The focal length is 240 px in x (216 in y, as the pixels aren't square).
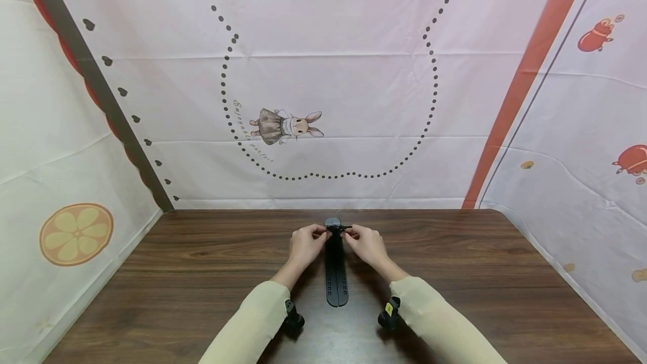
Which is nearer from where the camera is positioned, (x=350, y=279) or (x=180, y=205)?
(x=350, y=279)

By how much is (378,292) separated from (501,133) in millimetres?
515

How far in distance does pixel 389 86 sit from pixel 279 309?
1.755 feet

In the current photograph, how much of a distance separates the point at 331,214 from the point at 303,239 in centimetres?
21.1

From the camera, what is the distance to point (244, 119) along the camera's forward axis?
555mm

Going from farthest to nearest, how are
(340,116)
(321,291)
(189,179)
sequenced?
(189,179)
(340,116)
(321,291)

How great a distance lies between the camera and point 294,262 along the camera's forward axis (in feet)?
1.469

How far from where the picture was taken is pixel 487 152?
62.4 cm

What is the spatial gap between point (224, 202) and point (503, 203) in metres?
0.803

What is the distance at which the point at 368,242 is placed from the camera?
0.493 metres

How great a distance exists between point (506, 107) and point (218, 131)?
0.678 m

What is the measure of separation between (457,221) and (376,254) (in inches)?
13.27

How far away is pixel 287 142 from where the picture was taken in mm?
601

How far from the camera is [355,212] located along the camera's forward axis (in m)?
0.703

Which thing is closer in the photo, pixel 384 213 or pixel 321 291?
pixel 321 291

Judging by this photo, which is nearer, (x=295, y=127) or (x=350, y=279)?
(x=350, y=279)

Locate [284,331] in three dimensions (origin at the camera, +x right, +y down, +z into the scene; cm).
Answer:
(-7.8, 29.6, 42.4)

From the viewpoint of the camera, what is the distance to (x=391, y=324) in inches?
15.71

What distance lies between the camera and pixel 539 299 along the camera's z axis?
0.482m

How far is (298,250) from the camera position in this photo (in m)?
0.475

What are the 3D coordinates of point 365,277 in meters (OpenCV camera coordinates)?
(0.081, 0.233, 0.521)

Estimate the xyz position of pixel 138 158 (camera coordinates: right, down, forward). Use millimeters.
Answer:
(-476, -63, 598)

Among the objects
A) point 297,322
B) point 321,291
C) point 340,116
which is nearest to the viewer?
point 297,322
